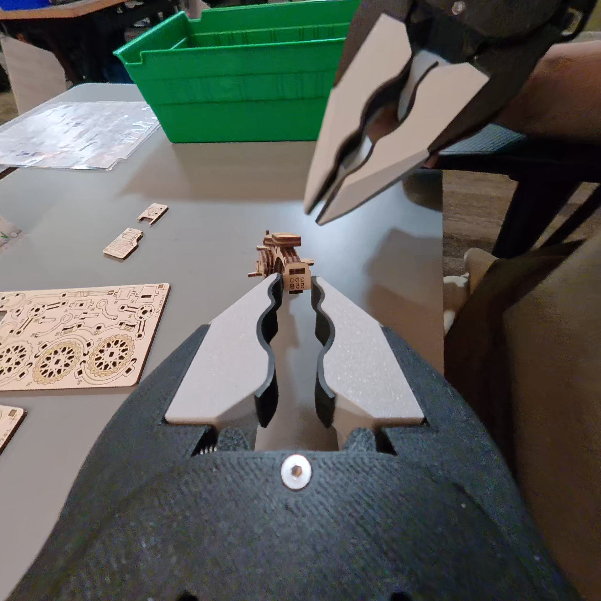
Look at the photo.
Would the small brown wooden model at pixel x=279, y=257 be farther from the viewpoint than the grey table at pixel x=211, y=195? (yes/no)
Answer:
No.
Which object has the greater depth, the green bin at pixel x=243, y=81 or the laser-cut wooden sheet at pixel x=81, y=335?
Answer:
green bin
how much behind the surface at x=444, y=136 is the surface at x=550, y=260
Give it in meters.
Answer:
0.085
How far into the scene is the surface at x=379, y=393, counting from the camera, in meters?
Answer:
0.070
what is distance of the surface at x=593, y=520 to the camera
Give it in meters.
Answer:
0.105
